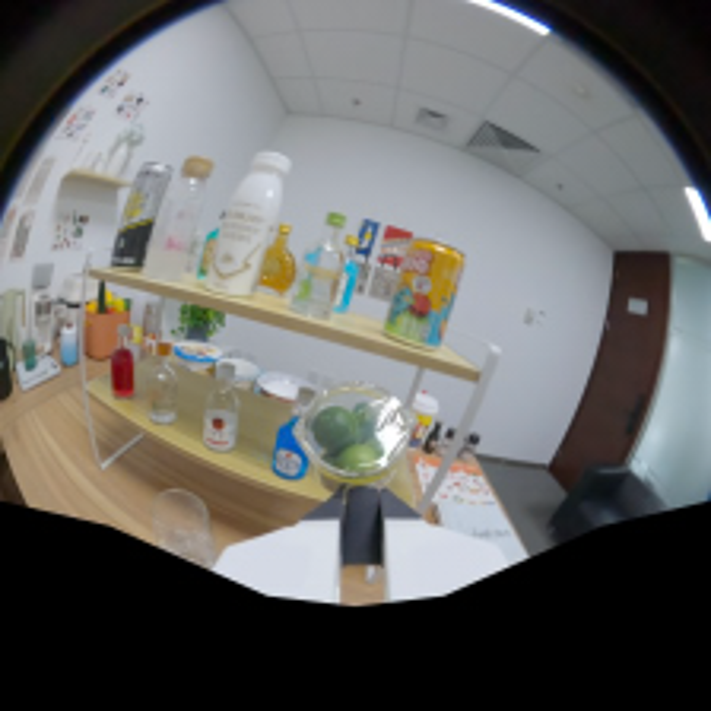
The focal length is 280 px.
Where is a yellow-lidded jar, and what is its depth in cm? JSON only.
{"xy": [420, 293], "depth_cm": 21.9}
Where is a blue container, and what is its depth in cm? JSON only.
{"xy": [290, 449], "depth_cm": 25.7}
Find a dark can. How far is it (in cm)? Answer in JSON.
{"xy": [144, 214], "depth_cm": 22.0}
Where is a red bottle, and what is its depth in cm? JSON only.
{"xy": [122, 369], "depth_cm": 26.0}
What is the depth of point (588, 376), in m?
2.085
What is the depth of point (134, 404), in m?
0.276
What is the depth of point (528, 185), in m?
1.727
